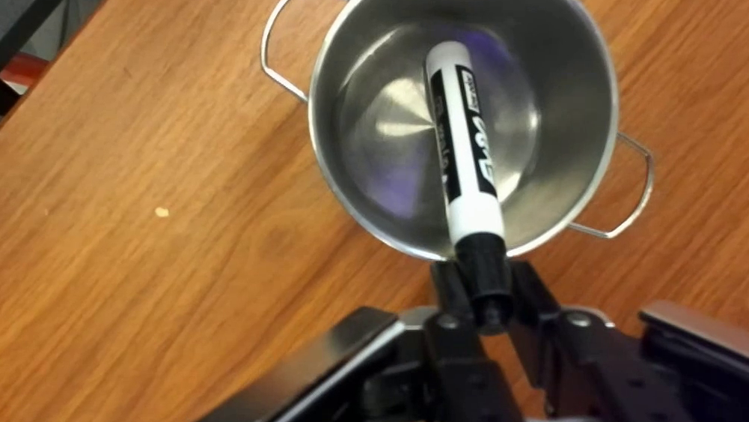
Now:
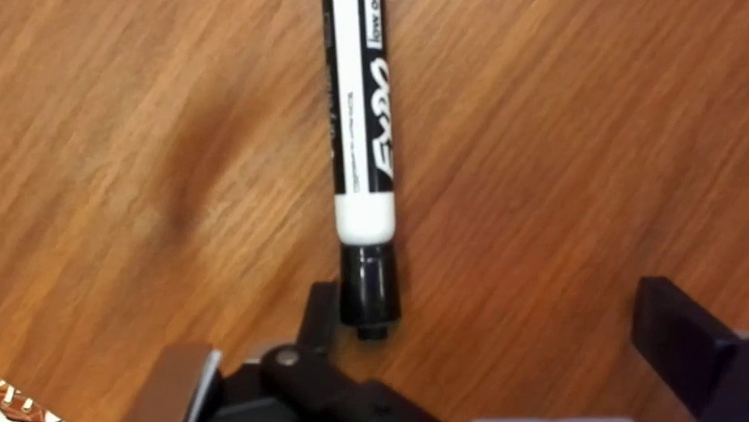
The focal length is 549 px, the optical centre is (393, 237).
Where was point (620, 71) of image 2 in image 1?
hidden
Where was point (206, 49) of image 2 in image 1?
[115, 373]
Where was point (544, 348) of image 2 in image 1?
out of view
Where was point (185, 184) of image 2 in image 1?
out of view
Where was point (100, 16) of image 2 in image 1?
[43, 345]
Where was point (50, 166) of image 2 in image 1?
out of view
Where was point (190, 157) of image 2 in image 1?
out of view
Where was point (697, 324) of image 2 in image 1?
on the gripper
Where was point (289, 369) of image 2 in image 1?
on the gripper
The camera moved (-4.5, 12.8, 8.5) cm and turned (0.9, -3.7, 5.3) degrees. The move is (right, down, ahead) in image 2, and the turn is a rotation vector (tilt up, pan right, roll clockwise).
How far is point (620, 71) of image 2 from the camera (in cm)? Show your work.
Match in image 1: hidden, so can't triangulate
Depth by eye ≈ 16.0 cm
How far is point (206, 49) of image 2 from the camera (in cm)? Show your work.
Match in image 1: (115, 373)
Lens distortion: small
Without the rotation = (115, 373) rotated by (-0.9, 3.7, -5.3) degrees = (171, 401)
Parallax in y = 401 - 49 = 352 px
Pixels from centre = 401 - 237 = 164 px
Depth = (focal length × move down - pixels from centre × move ahead) / parallax = (549 × 12.8 - 164 × 8.5) / 352 = (7027.2 - 1394) / 352 = 5633.2 / 352 = 16.0 cm
